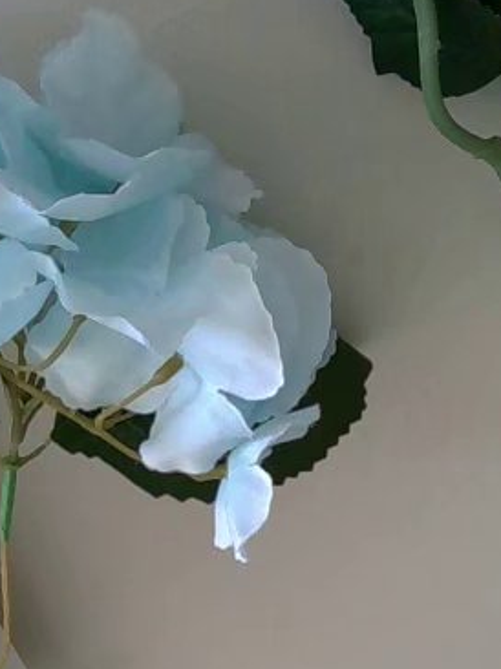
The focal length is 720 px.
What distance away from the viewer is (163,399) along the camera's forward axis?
0.586 feet

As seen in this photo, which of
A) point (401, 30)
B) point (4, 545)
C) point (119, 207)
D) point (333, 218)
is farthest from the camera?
point (4, 545)

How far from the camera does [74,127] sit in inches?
6.80

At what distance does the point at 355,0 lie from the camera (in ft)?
0.623

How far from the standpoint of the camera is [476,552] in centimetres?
28.6

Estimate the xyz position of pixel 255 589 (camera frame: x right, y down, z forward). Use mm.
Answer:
(2, 109, 297)

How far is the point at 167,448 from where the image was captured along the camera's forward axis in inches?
6.90

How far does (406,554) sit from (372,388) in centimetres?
8.1

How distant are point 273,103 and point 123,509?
0.527 feet

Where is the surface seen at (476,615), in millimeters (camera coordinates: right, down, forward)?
(100, 124, 301)

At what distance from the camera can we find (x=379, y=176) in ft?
0.736

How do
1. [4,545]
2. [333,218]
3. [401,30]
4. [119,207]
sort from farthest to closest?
1. [4,545]
2. [333,218]
3. [401,30]
4. [119,207]

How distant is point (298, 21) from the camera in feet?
0.681

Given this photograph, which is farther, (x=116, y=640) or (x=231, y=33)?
(x=116, y=640)

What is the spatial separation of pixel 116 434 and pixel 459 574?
0.176 m

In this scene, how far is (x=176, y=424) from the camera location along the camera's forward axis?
17.3cm

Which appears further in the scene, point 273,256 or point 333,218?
point 333,218

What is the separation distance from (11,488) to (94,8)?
0.530 ft

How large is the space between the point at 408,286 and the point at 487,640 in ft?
0.584

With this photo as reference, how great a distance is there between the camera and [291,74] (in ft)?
0.700

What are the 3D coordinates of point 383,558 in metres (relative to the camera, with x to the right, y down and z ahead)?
(0.055, 0.093, 0.288)

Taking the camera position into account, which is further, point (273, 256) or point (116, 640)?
point (116, 640)

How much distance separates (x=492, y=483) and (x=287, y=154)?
0.147m
